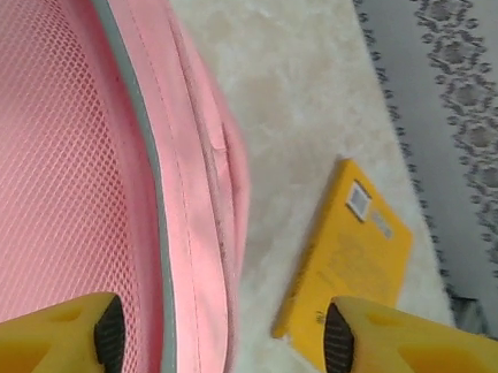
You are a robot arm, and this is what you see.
remaining end effector advance to the yellow book @ (344,263): 28.9 cm.
the yellow book @ (344,263) left/right from fingers: 12.0 cm right.
